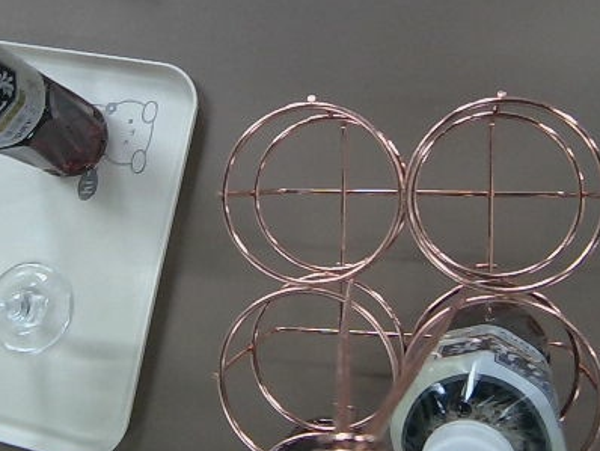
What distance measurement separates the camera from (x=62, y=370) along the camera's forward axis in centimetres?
53.0

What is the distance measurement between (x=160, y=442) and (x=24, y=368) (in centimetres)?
12.0

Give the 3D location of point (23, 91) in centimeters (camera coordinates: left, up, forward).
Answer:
(17.0, 8.2, 42.2)

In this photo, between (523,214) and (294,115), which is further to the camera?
(294,115)

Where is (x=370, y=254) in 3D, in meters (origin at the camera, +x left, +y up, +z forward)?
(-0.050, -0.020, 0.506)

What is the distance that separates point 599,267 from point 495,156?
102 millimetres

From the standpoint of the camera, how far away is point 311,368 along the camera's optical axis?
0.50 m

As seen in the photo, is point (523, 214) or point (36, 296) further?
point (36, 296)

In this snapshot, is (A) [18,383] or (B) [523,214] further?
(A) [18,383]

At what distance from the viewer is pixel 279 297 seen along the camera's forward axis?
51.2 cm

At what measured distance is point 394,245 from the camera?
506 millimetres

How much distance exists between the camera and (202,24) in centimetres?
55.3

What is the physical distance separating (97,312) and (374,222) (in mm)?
219

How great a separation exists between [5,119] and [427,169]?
0.943ft

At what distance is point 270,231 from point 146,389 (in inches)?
5.78

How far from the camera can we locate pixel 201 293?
1.716ft

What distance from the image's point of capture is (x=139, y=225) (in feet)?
1.76

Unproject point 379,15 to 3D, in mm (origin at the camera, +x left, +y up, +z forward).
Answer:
(-61, 161, 532)

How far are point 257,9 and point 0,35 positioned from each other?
223 millimetres

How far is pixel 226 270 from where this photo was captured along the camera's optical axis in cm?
52.2

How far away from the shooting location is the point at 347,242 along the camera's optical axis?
51.2cm
